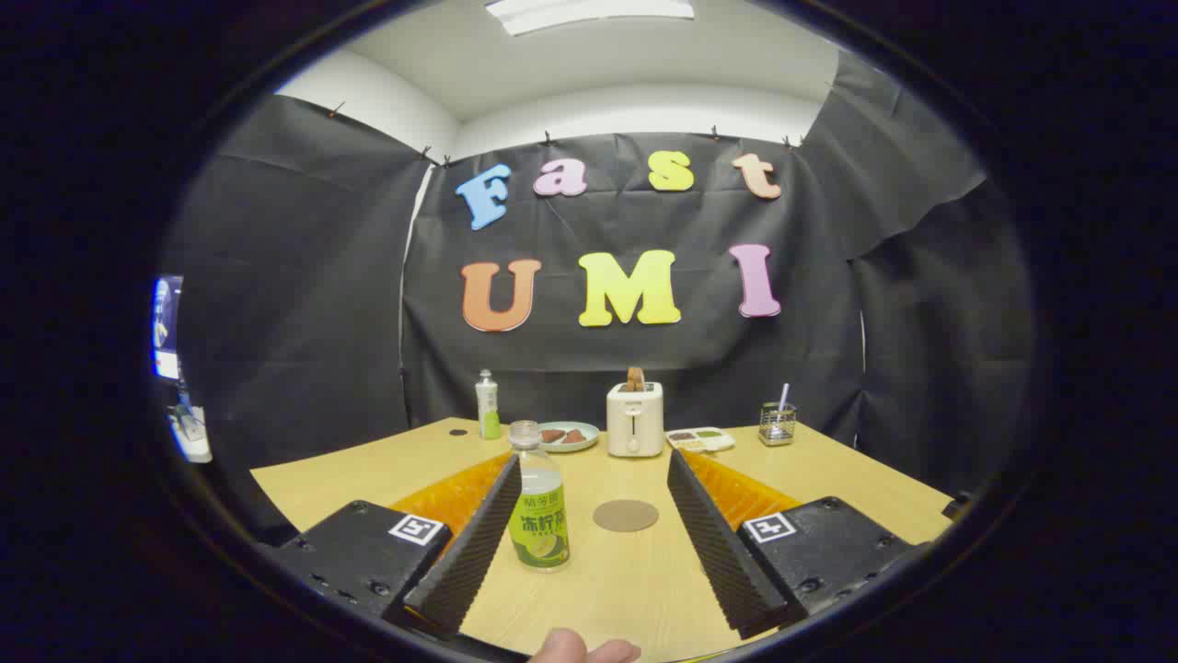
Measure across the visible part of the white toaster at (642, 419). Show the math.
Actual size ≈ 11.9 cm
Endpoints: (608, 420), (663, 419)
Size in pixels = sqrt((663 - 608)^2 + (420 - 419)^2) = 55 px
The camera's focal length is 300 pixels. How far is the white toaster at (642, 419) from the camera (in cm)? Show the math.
Distance from the camera = focal length * actual size / size in pixels = 300 * 11.9 / 55 = 64.9 cm
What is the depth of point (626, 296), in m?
0.95
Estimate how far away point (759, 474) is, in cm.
43.0
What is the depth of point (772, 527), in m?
0.06
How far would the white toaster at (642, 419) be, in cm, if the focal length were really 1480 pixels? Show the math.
Distance from the camera = focal length * actual size / size in pixels = 1480 * 11.9 / 55 = 320.2 cm
